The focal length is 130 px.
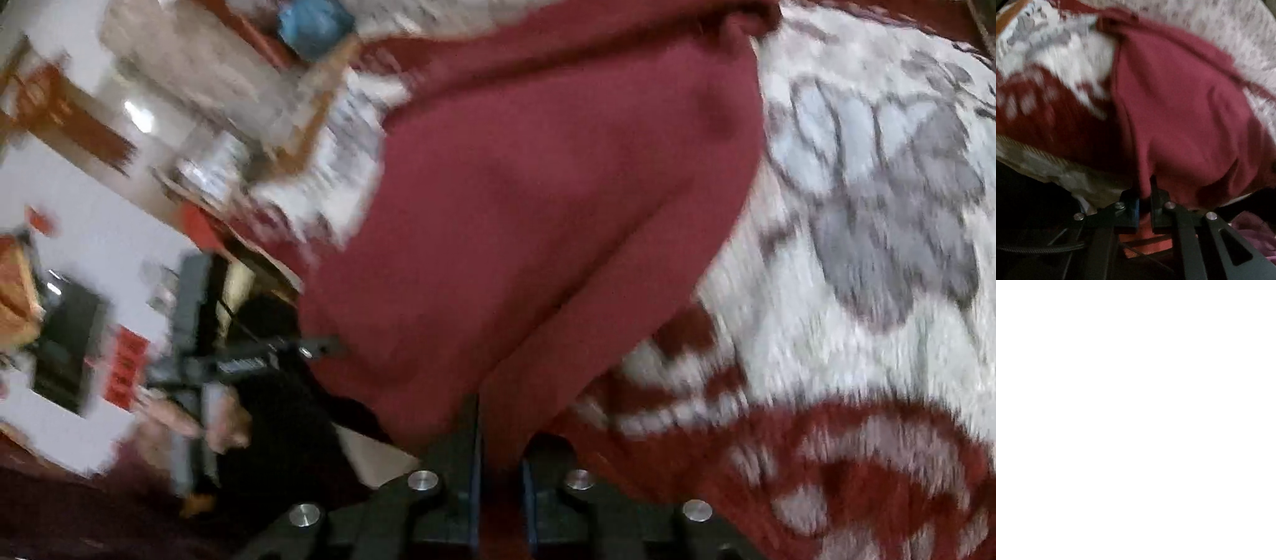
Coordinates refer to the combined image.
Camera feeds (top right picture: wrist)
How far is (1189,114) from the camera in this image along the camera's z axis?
15.4 cm

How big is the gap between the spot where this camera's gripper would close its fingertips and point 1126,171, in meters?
0.026

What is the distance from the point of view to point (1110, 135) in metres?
0.137

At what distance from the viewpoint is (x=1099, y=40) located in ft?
0.543

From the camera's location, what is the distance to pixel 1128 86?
0.457ft

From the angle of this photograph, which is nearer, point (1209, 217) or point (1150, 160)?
point (1209, 217)

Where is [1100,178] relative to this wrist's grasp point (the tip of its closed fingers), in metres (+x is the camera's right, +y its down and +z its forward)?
(-0.052, 0.007, 0.022)

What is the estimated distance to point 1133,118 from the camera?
0.126 meters

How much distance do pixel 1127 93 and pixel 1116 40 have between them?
0.386 ft

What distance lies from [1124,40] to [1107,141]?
147mm

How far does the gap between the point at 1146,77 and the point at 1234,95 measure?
218 mm

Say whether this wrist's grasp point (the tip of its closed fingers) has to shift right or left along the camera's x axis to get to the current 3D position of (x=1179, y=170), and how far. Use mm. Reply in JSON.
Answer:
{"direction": "right", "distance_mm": 36}

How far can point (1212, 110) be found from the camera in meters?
0.172

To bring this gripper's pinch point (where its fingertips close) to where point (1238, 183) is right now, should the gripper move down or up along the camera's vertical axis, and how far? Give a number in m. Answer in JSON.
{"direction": "down", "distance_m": 0.027}

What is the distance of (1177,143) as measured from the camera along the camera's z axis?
13.4 centimetres

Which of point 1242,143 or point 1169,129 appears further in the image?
point 1242,143

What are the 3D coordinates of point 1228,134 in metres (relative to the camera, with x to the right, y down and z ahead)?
(0.137, -0.009, 0.161)

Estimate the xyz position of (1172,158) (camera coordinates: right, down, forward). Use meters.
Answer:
(0.036, 0.018, 0.126)

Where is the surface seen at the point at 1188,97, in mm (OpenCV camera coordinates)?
(68, -57, 160)

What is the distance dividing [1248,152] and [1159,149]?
7.02 inches

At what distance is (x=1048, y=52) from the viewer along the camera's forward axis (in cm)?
12.0

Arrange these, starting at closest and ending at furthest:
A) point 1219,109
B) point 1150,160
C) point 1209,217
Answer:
point 1209,217, point 1150,160, point 1219,109

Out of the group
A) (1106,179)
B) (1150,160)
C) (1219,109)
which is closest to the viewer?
(1150,160)

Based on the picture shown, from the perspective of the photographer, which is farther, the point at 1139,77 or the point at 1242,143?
the point at 1242,143

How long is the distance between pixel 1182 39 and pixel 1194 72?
3.46 inches

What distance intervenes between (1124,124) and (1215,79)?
0.720ft

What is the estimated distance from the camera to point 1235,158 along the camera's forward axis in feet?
0.507
